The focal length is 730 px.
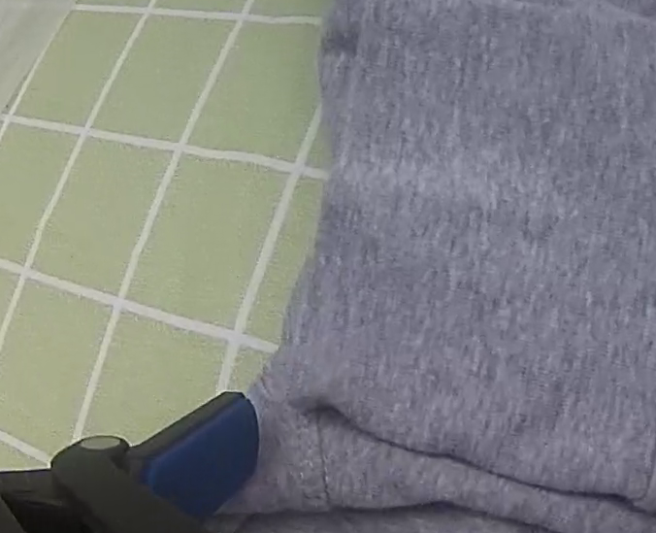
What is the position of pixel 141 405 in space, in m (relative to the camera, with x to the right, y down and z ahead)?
(-0.049, 0.035, 0.179)

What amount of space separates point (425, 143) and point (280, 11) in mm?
88

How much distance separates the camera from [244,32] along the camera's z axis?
0.21 metres

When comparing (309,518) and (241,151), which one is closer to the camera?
(309,518)

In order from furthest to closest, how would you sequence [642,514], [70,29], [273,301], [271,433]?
[70,29], [273,301], [271,433], [642,514]

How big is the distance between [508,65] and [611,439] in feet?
0.26

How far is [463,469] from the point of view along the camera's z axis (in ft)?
0.45

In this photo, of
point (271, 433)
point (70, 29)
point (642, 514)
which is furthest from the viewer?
point (70, 29)

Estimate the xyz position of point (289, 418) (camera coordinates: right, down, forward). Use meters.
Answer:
(-0.009, 0.032, 0.149)

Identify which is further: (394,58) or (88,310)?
(88,310)

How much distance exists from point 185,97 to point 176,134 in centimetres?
1.2

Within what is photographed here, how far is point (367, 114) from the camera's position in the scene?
0.15 metres

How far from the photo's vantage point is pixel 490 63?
0.14 meters

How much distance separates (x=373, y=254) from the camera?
0.486ft

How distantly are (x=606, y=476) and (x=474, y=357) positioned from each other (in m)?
0.04

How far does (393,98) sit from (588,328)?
0.06 meters

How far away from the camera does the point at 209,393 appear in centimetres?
17.5

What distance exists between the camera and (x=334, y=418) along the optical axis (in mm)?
148

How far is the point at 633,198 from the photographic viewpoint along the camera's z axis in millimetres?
134

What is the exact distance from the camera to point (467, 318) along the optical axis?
140 millimetres

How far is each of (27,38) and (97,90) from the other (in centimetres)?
5.0

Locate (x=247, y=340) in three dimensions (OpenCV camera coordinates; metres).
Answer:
(-0.020, 0.018, 0.177)

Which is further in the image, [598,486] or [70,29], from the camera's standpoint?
[70,29]
